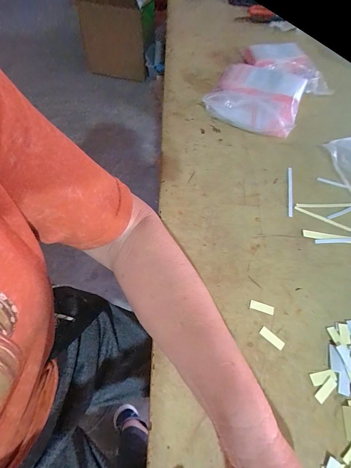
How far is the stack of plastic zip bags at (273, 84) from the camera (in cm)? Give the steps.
Edge pixels: (221, 120), (296, 44)
Actual span ≈ 18.9 cm
Span in the image = √((296 − 221)² + (120 − 44)²) = 107 px
Focal length ≈ 260 px
Depth = focal length × actual span ÷ span in the image = 260 × 18.9 ÷ 107 = 45.9 cm
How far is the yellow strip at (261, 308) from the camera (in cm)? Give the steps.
Edge pixels: (249, 303), (274, 311)
Actual span ≈ 3.0 cm
Span in the image = √((274 − 249)² + (311 − 303)²) = 26 px
Depth = focal length × actual span ÷ span in the image = 260 × 3.0 ÷ 26 = 30.0 cm
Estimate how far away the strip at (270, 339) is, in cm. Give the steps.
Edge pixels: (260, 329), (283, 347)
Actual span ≈ 3.3 cm
Span in the image = √((283 − 260)² + (347 − 329)²) = 29 px
Depth = focal length × actual span ÷ span in the image = 260 × 3.3 ÷ 29 = 29.6 cm
